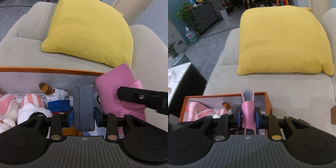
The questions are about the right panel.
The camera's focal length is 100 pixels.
(1) Looking at this photo, what's the depth of the pink-covered notebook located at (x=249, y=113), in centimeters?
Solution: 11.3 cm
(2) What's the camera's distance to the orange box located at (x=224, y=95), in centimeters?
Solution: 24.9 cm
(3) Let me know the depth of the yellow cushion located at (x=282, y=42). (in centimeters)
Solution: 33.5 cm
